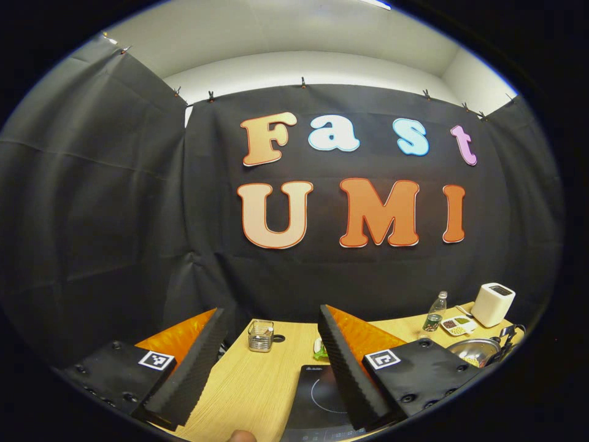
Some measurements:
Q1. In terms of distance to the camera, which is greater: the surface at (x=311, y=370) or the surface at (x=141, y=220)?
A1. the surface at (x=141, y=220)

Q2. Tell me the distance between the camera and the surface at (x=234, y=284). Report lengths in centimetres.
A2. 83.0 cm

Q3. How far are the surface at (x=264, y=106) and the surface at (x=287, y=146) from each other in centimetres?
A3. 30.0 cm

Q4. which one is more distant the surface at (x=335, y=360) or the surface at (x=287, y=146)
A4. the surface at (x=287, y=146)

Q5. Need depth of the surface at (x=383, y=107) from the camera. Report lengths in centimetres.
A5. 75.9 cm

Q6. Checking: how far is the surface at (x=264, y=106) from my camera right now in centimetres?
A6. 81.2 cm

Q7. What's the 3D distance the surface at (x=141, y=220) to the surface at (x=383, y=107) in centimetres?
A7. 120.1 cm

